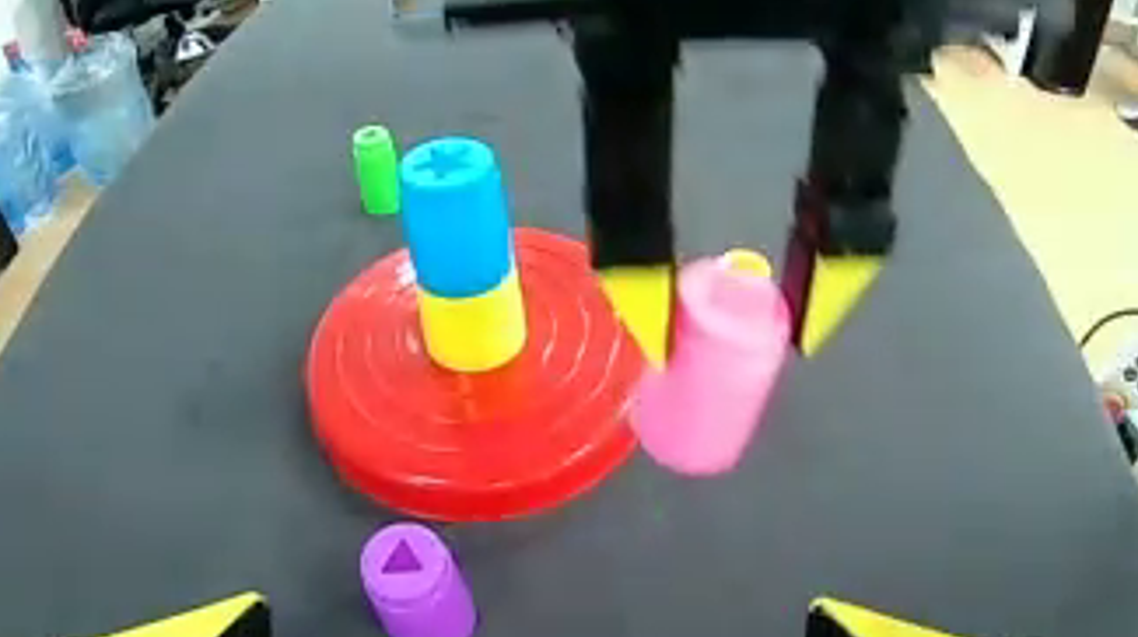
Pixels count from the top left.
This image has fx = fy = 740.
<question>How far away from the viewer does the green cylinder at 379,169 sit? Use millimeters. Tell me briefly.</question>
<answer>The green cylinder at 379,169 sits 442 millimeters from the camera.</answer>
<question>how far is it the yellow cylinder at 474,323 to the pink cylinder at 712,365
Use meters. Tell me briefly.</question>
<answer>Going straight from the yellow cylinder at 474,323 to the pink cylinder at 712,365 covers 0.141 meters.</answer>
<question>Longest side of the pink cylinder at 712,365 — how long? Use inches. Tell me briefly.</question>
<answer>The longest side of the pink cylinder at 712,365 is approximately 2.8 inches.</answer>
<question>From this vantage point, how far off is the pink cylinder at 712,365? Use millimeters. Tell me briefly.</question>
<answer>The pink cylinder at 712,365 lies at roughly 198 millimeters from the camera.</answer>
